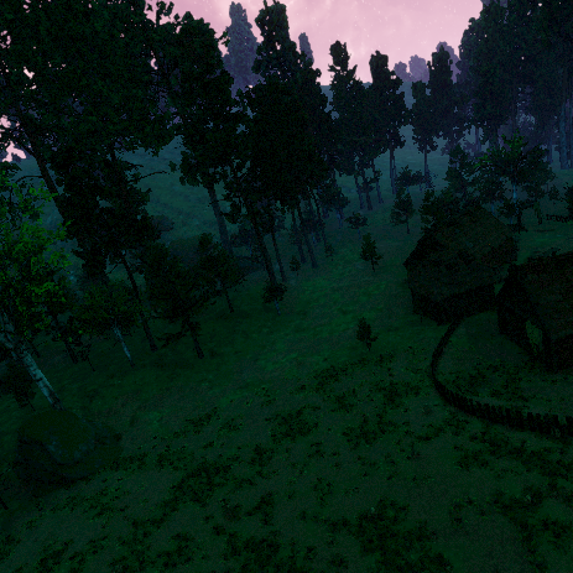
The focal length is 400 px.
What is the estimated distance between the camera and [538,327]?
30.0 metres

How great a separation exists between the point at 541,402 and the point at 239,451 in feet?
73.7

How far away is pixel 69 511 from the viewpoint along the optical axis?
28.2 m

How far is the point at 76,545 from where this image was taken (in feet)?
81.3

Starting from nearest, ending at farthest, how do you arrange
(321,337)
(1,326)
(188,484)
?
(188,484)
(1,326)
(321,337)

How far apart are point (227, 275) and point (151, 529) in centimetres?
3325

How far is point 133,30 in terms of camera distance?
56591 millimetres

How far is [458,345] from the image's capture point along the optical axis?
117ft

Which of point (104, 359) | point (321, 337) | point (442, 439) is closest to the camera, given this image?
point (442, 439)

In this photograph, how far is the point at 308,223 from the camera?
79.0m

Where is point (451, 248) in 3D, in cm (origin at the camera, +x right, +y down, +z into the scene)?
(1810, -408, 4303)

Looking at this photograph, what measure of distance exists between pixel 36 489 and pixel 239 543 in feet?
66.3

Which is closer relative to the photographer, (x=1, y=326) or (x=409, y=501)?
(x=409, y=501)

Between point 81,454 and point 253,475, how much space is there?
1618 centimetres

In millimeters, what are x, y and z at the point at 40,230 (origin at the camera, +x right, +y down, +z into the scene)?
(-19809, -4369, 33064)

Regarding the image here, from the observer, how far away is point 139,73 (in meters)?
56.9

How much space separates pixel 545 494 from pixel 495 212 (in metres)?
70.5

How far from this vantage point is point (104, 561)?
2291 cm

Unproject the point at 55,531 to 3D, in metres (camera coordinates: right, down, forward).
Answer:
(-15.64, 16.68, 26.54)

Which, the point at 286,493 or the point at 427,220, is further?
the point at 427,220

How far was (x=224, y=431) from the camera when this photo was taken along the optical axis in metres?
33.3

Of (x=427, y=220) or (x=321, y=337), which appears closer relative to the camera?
(x=321, y=337)

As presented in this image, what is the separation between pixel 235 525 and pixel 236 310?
35706mm
